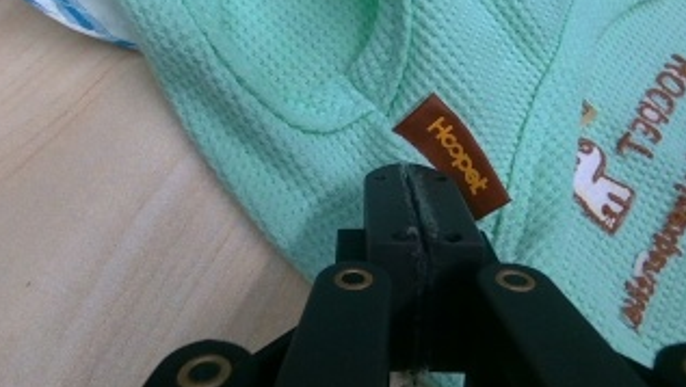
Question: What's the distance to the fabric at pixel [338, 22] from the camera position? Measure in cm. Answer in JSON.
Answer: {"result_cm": 11.7}

